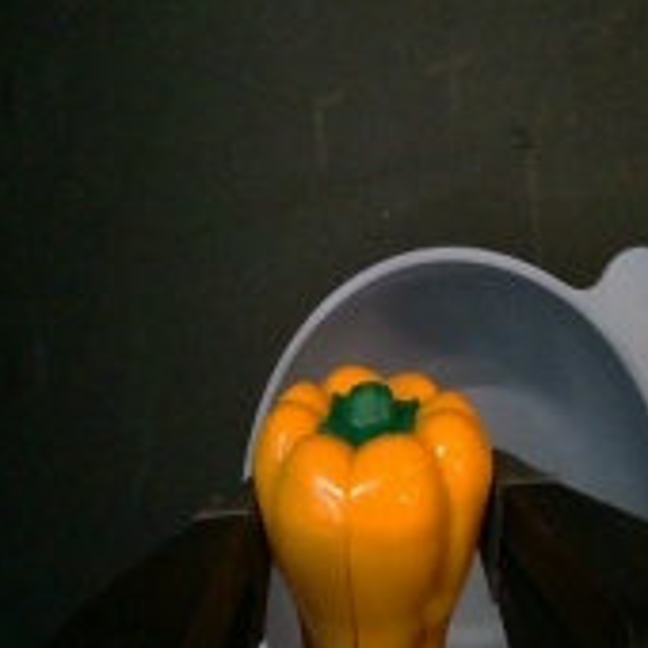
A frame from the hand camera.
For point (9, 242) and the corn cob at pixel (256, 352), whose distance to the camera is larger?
not in the image
Give me the direct distance from point (146, 203) to point (558, 70). In cm, please. Just the number.
14.8
At which pixel can you see the pale blue round bowl, and how far away, in cm?
(596, 432), 16.1 centimeters
